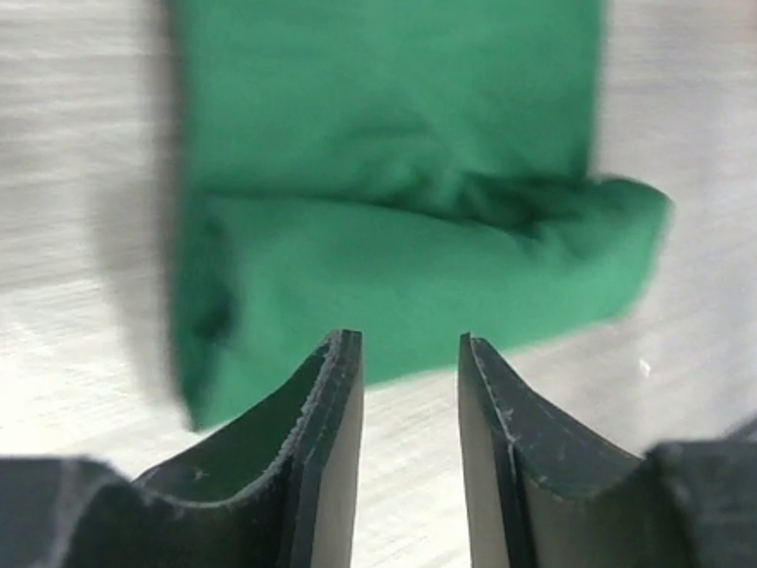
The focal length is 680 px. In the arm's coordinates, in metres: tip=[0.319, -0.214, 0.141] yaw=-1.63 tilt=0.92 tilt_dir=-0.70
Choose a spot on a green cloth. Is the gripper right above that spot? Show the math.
Green cloth: pixel (385, 11)
Where the gripper would land: (238, 281)
Error right in the picture ≈ 0.076 m
Error up in the picture ≈ 0.096 m
Picture right, in the arm's axes = (cos(yaw), sin(yaw)) = (cos(-1.63), sin(-1.63)) = (-0.059, -0.998)
Picture up, in the arm's axes = (-sin(yaw), cos(yaw)) = (0.998, -0.059)
Move = error right × picture right + error up × picture up = 0.076 × (-0.059, -0.998) + 0.096 × (0.998, -0.059) = (0.091, -0.082) m
New position = tip + move = (0.319, -0.214) + (0.091, -0.082) = (0.410, -0.296) m
Length of the move = √(0.091² + (-0.082)²) = 0.122 m
Lined up (within 0.02 m)? 0.122 ≥ 0.02, so no
